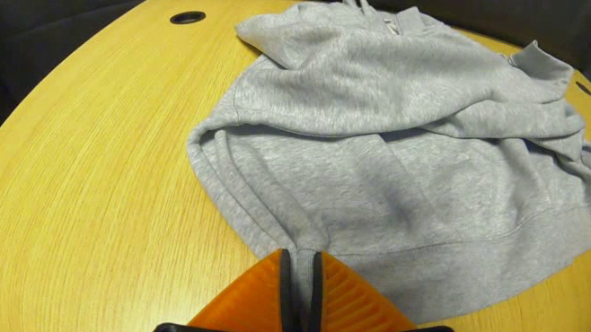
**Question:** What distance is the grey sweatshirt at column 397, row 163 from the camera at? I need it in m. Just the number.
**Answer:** 0.18

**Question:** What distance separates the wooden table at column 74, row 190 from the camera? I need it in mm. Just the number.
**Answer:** 162

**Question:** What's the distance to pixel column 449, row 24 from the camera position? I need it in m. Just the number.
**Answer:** 0.45

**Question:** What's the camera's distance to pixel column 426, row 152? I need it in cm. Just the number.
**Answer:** 20

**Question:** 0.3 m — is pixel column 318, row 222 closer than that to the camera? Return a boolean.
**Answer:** true

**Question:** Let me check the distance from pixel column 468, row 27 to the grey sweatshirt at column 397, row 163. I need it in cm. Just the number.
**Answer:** 50

